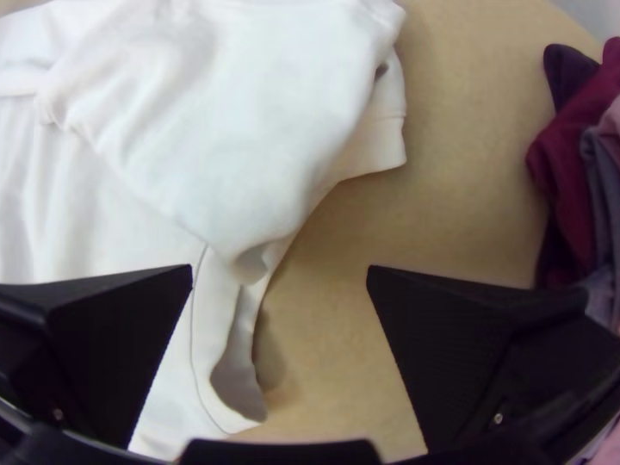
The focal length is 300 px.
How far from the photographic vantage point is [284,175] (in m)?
0.105

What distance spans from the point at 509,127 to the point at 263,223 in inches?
5.93

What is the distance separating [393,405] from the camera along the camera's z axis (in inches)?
5.82

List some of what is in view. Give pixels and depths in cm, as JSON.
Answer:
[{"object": "t-shirt", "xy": [213, 164], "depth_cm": 11.1}]

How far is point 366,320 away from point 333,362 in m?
0.029

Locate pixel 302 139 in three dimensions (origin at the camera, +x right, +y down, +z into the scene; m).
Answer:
(-0.002, -0.034, 0.105)

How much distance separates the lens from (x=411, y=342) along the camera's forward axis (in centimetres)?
8.3

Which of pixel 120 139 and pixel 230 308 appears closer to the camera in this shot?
pixel 120 139

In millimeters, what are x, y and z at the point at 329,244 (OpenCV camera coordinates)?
(10, 6, 146)

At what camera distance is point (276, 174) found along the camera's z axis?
0.346 feet

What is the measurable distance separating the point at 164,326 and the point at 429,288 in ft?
0.259

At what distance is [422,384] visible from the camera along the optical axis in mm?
75

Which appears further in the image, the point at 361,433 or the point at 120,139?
the point at 361,433

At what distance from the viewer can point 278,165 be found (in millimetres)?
106

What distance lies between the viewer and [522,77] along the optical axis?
136mm

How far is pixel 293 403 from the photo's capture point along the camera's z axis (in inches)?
5.92

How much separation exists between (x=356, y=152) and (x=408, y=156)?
0.035m
